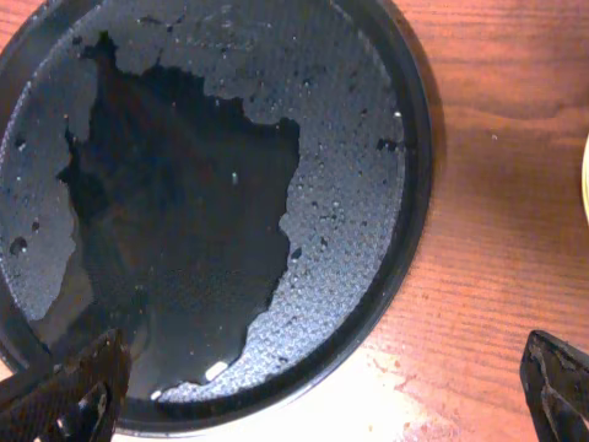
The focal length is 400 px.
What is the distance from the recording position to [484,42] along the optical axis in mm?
251

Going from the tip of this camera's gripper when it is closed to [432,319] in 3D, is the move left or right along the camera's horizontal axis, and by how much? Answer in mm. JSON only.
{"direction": "right", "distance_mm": 77}

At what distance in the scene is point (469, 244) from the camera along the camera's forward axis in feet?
0.773

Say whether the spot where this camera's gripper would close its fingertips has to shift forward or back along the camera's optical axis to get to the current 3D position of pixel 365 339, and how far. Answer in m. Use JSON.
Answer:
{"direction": "forward", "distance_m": 0.149}

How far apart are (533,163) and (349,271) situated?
0.131m

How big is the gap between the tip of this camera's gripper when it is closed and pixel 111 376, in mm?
49

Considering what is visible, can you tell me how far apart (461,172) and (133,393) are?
0.856 feet

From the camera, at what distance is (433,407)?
0.746ft

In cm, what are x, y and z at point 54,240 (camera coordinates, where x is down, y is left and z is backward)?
(1.4, 18.1, -31.2)

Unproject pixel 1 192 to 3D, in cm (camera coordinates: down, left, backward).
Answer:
(-2.3, 23.4, -33.3)

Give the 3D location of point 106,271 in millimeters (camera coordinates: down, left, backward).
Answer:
(37, 135, -296)

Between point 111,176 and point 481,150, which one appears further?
point 111,176

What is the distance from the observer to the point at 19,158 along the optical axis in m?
0.333

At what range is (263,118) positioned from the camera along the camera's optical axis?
0.281 m

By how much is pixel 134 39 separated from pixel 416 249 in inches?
10.61

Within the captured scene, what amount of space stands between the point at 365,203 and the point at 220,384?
14.9 cm

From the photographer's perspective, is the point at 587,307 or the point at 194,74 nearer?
the point at 587,307

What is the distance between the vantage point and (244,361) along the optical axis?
0.258 metres

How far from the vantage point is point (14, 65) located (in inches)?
13.16

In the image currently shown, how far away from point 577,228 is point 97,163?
33.1 centimetres

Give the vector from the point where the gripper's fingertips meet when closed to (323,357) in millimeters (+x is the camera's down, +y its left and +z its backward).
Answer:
(48, -12, -144)

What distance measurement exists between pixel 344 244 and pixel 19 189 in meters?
0.265

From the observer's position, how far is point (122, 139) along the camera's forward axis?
30.9cm

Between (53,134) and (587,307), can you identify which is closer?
(587,307)

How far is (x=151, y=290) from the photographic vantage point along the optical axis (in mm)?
284
